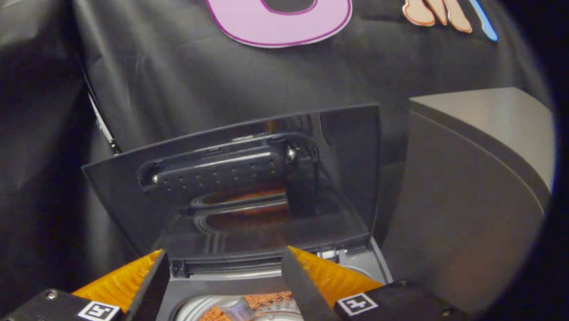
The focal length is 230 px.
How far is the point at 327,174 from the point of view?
0.304 m

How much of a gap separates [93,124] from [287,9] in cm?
47.1

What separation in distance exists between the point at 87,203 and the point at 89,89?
0.857 feet

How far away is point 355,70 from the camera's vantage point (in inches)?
17.60

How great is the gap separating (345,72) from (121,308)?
0.521m

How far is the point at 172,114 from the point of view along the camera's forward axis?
0.430 metres

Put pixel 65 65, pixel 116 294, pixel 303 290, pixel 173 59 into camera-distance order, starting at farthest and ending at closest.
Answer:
pixel 173 59
pixel 65 65
pixel 303 290
pixel 116 294

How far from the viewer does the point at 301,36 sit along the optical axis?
400 millimetres

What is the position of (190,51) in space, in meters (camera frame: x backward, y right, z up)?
(-0.378, -0.172, 0.251)

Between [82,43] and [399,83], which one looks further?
[399,83]

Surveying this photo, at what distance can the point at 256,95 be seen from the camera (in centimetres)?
44.3

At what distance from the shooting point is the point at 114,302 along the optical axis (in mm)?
58

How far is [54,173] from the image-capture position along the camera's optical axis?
22.5 centimetres

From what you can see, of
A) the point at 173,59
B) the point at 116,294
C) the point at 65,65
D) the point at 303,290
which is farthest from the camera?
the point at 173,59

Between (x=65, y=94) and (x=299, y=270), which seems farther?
(x=65, y=94)

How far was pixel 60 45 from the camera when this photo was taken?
207 millimetres

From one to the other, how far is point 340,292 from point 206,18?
1.663 feet

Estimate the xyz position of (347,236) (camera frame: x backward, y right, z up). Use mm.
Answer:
(-370, 115, -147)

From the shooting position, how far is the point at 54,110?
0.224 metres

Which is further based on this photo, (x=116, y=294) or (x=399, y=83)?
(x=399, y=83)

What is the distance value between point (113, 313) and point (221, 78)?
45.7 cm

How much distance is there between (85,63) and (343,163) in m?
0.506

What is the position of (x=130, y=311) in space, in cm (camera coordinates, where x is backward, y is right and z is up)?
(-5.7, -5.6, -7.2)
